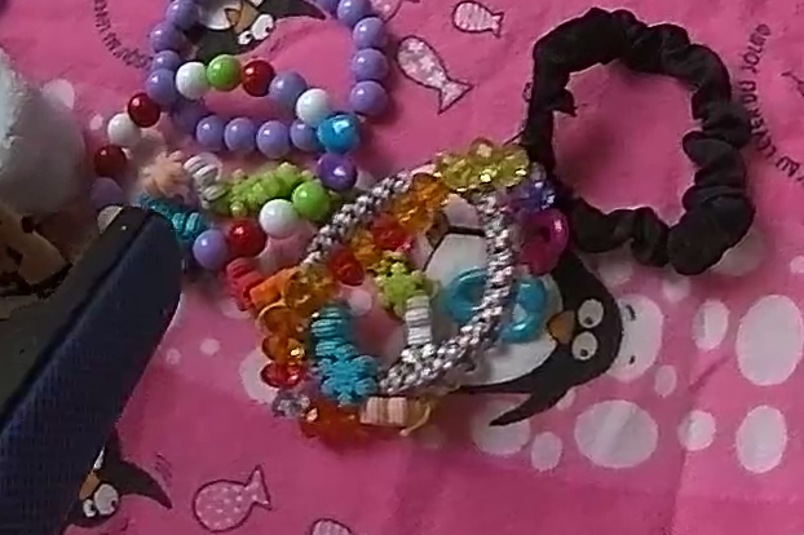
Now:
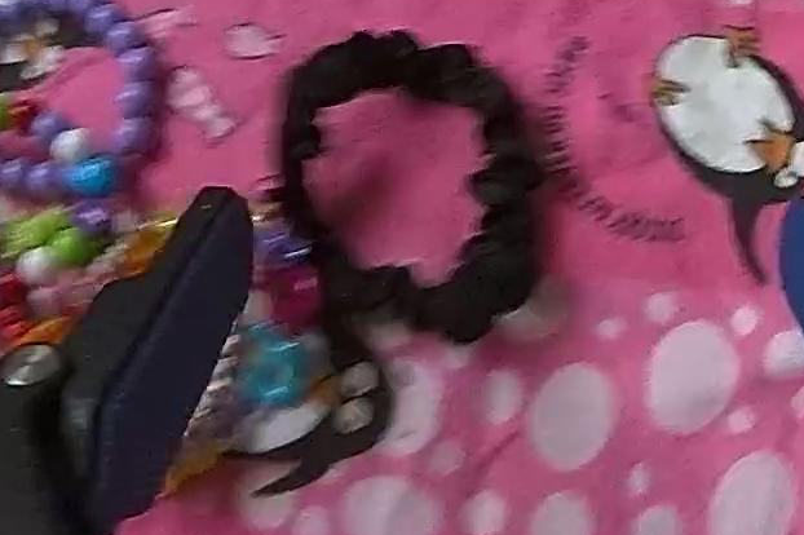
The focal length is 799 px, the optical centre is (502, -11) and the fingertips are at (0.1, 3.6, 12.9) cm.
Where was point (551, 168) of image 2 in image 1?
[753, 130]
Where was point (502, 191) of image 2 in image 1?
[720, 147]
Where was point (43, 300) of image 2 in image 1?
[279, 251]
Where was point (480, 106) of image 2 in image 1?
[696, 77]
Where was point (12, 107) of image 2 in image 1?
[245, 68]
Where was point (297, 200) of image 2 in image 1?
[544, 155]
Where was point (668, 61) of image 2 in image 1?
out of view
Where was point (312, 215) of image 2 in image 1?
[553, 168]
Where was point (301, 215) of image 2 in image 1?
[548, 168]
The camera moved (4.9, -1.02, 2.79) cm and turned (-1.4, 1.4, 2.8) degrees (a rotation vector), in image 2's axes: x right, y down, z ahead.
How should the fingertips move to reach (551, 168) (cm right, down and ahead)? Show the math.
Same point in image 1: (753, 130)
Lens distortion: small
Without the rotation = (753, 130) rotated by (1.4, -1.4, -2.8) degrees = (737, 97)
Shift in x = 737 − 551 = 186 px
Pixels from centre = 737 − 502 = 235 px
Depth = (focal length × move right − pixels from centre × move ahead) ÷ shift = (799 × 4.9 − 235 × 2.79) ÷ 186 = (3915.1 − 655.65) ÷ 186 = 3259.45 ÷ 186 = 17.5 cm
Right of the camera = (x − centre x) × depth ÷ focal length = (551 − 502) × 17.5 ÷ 799 = 1.1 cm
Down from the camera = (y − centre y) × depth ÷ focal length = (168 − (-11)) × 17.5 ÷ 799 = 3.9 cm
From the fingertips = (right, down, depth) − fingertips = (1.1, 3.9, 17.5) − (0.1, 3.6, 12.9) = (1.0, 0.3, 4.6) cm
Between the fingers? no
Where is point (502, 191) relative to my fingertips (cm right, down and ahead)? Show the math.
Same point in image 1: (720, 147)
Lens distortion: small
Without the rotation = (720, 147) rotated by (1.4, -1.4, -2.8) degrees = (705, 116)
Shift in x = 705 − 502 = 203 px
Pixels from centre = 705 − 502 = 203 px
Depth = (focal length × move right − pixels from centre × move ahead) ÷ shift = (799 × 4.9 − 203 × 2.79) ÷ 203 = (3915.1 − 566.37) ÷ 203 = 3348.73 ÷ 203 = 16.5 cm
Right of the camera = (x − centre x) × depth ÷ focal length = (502 − 502) × 16.5 ÷ 799 = 0.0 cm
Down from the camera = (y − centre y) × depth ÷ focal length = (191 − (-11)) × 16.5 ÷ 799 = 4.2 cm
From the fingertips = (right, down, depth) − fingertips = (0.0, 4.2, 16.5) − (0.1, 3.6, 12.9) = (-0.1, 0.6, 3.6) cm
Between the fingers? no
